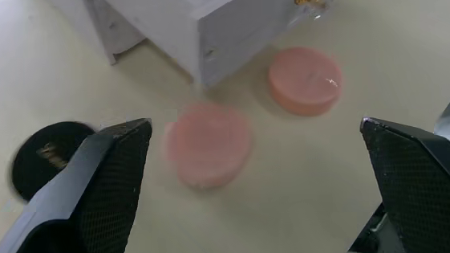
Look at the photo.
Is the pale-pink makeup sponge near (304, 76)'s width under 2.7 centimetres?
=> no
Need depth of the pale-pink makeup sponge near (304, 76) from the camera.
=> 235 millimetres
